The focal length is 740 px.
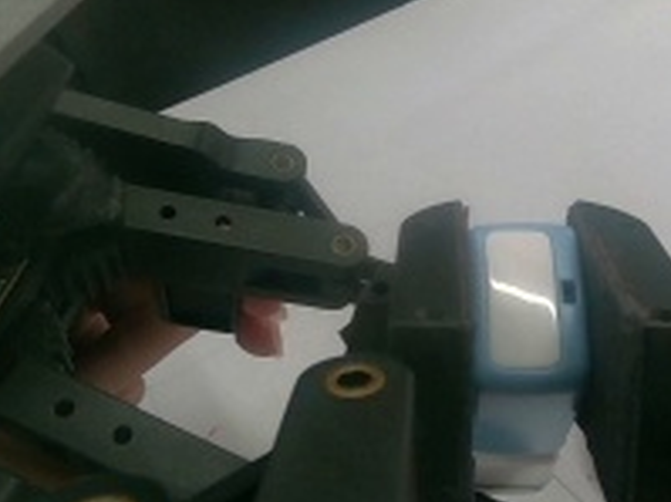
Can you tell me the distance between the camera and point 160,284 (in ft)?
0.518

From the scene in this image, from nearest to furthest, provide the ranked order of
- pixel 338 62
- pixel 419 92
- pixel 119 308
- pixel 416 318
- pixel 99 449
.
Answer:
pixel 416 318, pixel 99 449, pixel 119 308, pixel 419 92, pixel 338 62

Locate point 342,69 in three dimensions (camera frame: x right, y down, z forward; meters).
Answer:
(0.006, -0.119, 0.479)

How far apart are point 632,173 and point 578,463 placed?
0.492 feet

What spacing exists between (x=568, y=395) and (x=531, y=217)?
0.233m

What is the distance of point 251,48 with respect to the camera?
125.0 centimetres

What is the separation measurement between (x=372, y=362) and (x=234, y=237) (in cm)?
7.3

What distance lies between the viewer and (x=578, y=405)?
0.281 feet

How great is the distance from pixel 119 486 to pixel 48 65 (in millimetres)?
69

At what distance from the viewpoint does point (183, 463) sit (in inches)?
4.66

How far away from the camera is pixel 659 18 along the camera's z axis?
414 mm

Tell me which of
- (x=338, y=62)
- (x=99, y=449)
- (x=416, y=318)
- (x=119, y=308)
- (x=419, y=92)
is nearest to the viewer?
(x=416, y=318)

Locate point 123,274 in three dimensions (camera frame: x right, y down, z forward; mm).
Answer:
(-40, 4, 150)

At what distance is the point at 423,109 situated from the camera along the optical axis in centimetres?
40.8

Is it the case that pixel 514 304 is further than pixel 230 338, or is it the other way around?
pixel 230 338

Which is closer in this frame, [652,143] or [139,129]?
[139,129]

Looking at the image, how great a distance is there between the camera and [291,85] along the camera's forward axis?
18.97 inches

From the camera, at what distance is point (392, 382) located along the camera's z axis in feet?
0.229

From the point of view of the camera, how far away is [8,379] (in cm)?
12.2

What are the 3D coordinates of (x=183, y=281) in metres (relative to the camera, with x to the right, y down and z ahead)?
(-0.029, 0.006, 0.152)

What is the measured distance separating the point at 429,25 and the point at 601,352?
1.477 feet

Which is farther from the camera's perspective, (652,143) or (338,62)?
(338,62)

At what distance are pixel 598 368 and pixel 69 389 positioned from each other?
0.083m
